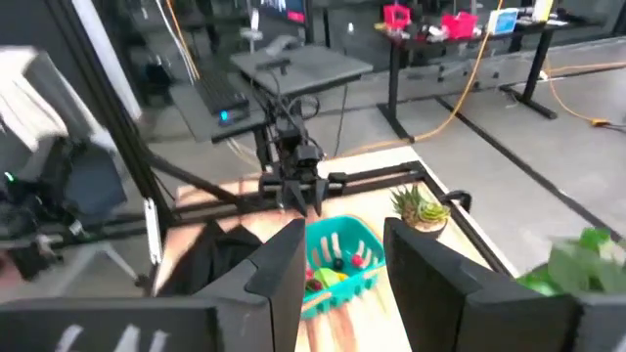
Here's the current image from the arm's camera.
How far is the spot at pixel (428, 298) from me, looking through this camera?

About 0.2 feet

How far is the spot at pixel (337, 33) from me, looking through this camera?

About 12.6 feet

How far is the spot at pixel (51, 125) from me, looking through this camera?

About 5.2 feet

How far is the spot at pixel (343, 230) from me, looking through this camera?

About 2.3 feet

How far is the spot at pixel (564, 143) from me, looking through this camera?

About 8.5 feet

